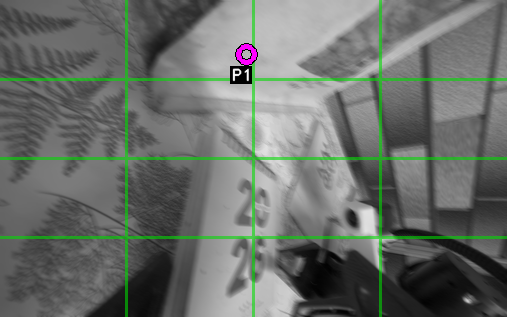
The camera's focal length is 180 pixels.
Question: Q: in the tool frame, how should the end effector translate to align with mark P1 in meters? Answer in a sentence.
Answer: In the plane at right angles to the fingers, the tool must move to align with mark P1 by 0.007 m to the left and 0.092 m up.

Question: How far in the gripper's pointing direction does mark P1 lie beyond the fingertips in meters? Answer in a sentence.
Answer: Mark P1 lies ahead of the gripper tips, along the gripper axis, by 0.083 m.

